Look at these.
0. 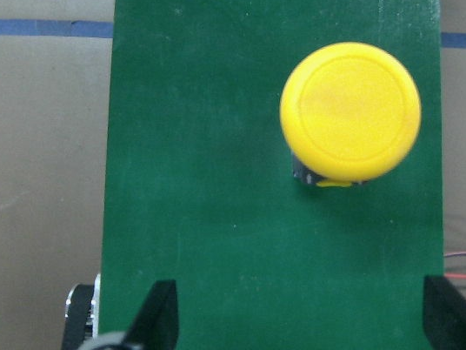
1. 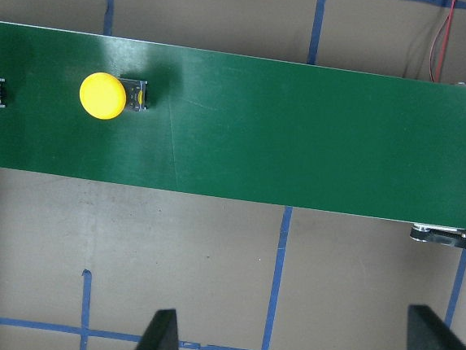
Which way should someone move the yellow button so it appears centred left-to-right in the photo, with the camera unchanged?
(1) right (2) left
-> (1) right
